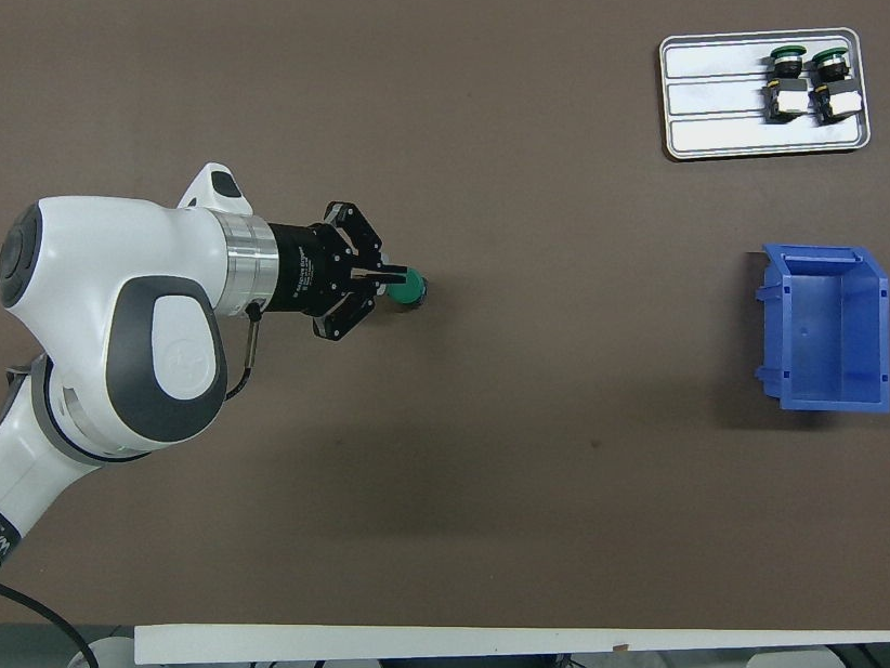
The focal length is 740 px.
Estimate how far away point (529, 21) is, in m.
0.880
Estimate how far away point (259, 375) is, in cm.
84.2
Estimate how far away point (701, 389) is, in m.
0.843
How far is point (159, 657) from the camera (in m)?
0.816
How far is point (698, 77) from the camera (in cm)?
87.5
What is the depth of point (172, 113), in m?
0.870
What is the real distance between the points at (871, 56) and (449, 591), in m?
0.787
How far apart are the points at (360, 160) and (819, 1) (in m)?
0.576
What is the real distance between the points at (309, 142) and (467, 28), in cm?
23.0
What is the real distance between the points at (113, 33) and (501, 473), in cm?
68.6
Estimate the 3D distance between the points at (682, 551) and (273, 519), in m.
0.457
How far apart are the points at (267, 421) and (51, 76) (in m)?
0.481
